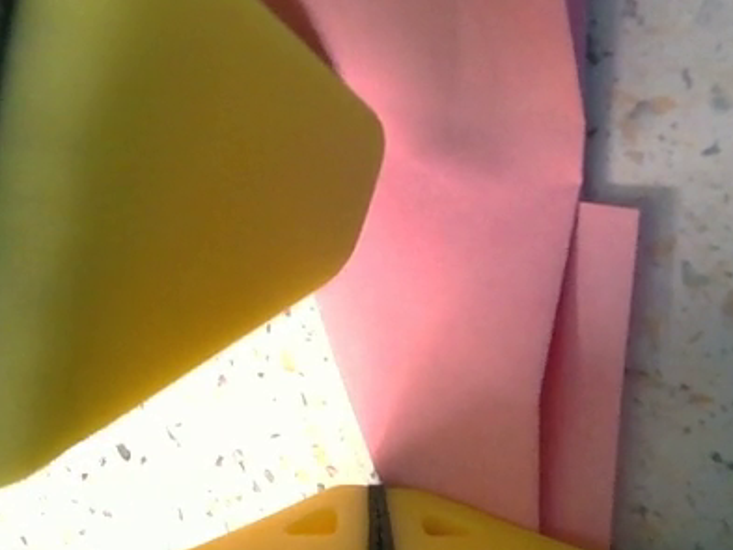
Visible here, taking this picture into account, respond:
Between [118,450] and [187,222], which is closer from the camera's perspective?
[187,222]

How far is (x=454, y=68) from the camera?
2.88 inches

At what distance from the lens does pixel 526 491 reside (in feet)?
0.263

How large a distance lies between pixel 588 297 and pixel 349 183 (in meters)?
0.027

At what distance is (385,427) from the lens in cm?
9.0

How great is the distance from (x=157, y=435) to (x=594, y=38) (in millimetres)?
92

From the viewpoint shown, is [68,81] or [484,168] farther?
[484,168]

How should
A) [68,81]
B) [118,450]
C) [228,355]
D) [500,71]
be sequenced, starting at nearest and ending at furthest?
[68,81] → [500,71] → [228,355] → [118,450]

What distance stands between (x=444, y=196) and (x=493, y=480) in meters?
0.032

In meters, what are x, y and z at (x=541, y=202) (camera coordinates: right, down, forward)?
(0.017, -0.007, 0.071)

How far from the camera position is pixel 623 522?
0.076 m

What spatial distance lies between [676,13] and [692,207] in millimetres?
17

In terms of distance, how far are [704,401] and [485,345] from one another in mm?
22

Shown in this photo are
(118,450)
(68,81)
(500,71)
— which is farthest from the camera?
(118,450)

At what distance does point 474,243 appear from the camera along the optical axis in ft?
0.251

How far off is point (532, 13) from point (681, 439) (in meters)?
0.043

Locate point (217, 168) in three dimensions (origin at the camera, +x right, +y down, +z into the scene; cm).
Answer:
(-0.9, -0.7, 4.6)

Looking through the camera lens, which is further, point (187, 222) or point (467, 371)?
point (467, 371)

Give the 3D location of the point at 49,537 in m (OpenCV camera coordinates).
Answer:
(-0.066, 0.055, 0.153)

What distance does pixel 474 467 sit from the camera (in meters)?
0.084

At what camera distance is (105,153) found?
37mm

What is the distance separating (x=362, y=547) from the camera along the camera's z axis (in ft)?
0.240

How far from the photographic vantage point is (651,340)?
0.230 feet
